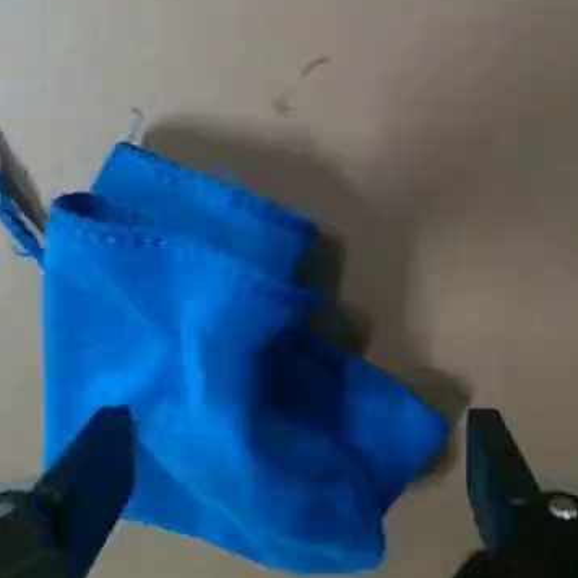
In the image from the wrist camera, what shift lines the gripper up on the cloth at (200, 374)? Answer in m.
Left 0.028m, up 0.007m
How far should I advance the hand so its fingertips are level with the cloth? Answer in m.
0.011m
